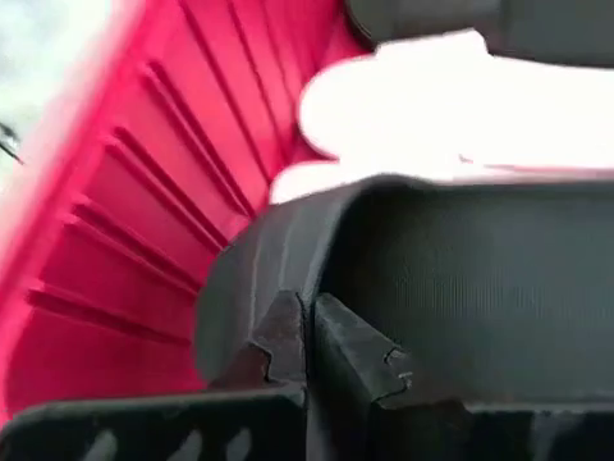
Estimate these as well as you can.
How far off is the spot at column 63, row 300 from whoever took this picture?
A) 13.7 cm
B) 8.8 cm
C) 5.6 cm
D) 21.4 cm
A) 13.7 cm
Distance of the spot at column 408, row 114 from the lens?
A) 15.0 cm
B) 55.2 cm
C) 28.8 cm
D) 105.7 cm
C) 28.8 cm
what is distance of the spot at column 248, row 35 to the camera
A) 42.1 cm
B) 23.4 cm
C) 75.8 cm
B) 23.4 cm
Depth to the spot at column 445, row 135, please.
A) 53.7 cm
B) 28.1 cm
B) 28.1 cm
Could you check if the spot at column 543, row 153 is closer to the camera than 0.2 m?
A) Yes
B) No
B) No
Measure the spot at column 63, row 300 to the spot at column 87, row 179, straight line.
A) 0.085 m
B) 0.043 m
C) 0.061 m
B) 0.043 m
